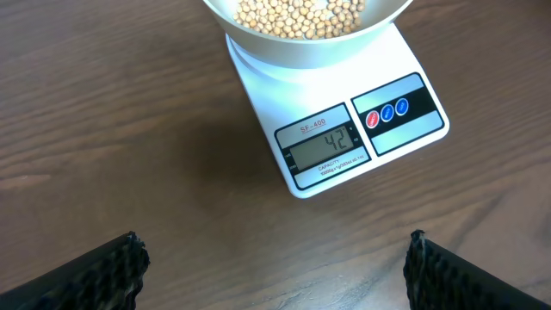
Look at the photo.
Question: The point at (164, 223) is it farther from camera than the point at (429, 298)?
Answer: Yes

Question: Give me the range from the camera to the point at (126, 123). No need to be exact.
Answer: 26cm

Question: Tell me the distance between the camera and the point at (283, 87). No need to be exact.
Answer: 24cm

Question: is the camera less than 40cm away from the point at (57, 201)
Answer: Yes

Question: Straight-line distance, the point at (283, 87) to the point at (126, 123)? No need to be exact.
Answer: 15cm

Question: need distance the point at (275, 71) to the point at (164, 223)
No need to be exact.
Answer: 16cm

Question: Find the depth of the point at (275, 71). No need to be exact.
Answer: 24cm

